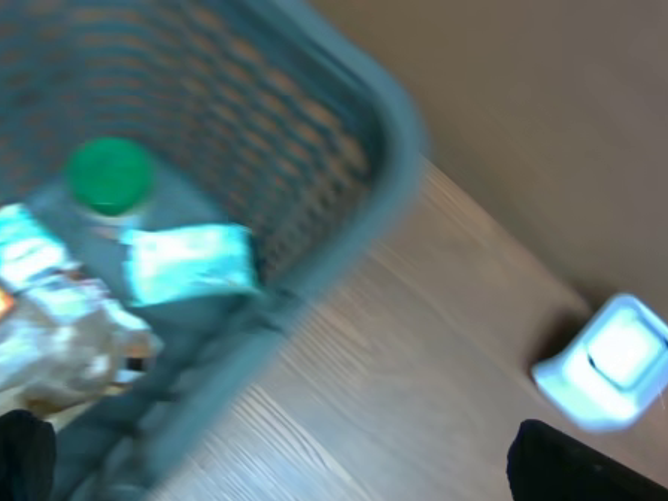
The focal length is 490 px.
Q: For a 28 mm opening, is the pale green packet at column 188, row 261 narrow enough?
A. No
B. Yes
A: A
